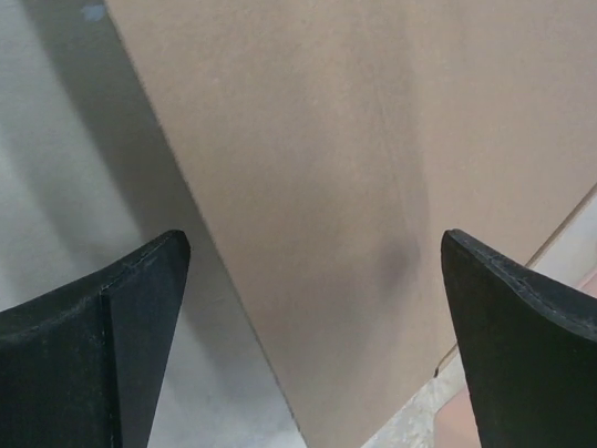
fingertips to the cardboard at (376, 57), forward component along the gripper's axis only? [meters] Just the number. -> 0.031
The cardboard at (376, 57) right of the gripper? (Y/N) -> Y
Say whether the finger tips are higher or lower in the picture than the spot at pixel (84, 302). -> higher
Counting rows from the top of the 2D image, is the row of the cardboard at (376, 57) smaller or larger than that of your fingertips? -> smaller
